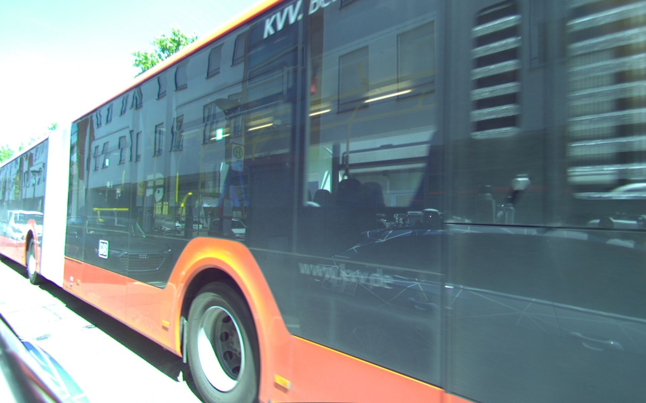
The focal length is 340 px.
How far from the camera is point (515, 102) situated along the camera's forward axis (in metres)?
3.03

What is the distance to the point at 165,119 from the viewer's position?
10.1 feet

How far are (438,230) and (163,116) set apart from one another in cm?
310

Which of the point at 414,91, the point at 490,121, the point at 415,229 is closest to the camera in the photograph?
the point at 490,121

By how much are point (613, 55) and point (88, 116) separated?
223 inches

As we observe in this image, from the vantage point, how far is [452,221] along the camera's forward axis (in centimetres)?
370

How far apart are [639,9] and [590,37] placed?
0.91 ft

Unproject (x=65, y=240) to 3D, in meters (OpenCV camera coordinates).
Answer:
(-3.80, 0.59, 5.06)

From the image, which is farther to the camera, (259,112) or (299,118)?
(259,112)

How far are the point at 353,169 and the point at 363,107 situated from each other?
0.29 meters

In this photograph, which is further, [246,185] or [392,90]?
[246,185]

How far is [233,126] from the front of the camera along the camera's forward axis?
4.79 metres

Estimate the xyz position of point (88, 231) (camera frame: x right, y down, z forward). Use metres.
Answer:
(-2.90, 0.38, 4.24)

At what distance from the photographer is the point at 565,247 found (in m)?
3.02

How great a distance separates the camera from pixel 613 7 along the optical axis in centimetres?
103

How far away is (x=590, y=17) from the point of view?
1.20 metres

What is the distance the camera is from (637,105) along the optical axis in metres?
1.01

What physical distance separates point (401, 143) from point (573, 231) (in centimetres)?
179

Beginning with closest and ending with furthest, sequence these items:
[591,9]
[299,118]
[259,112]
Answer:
[591,9] < [299,118] < [259,112]

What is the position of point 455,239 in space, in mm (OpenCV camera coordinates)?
(1526, 423, 3717)

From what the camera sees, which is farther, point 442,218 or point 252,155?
point 442,218

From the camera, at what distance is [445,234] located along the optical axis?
3827mm

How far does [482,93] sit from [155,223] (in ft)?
8.93
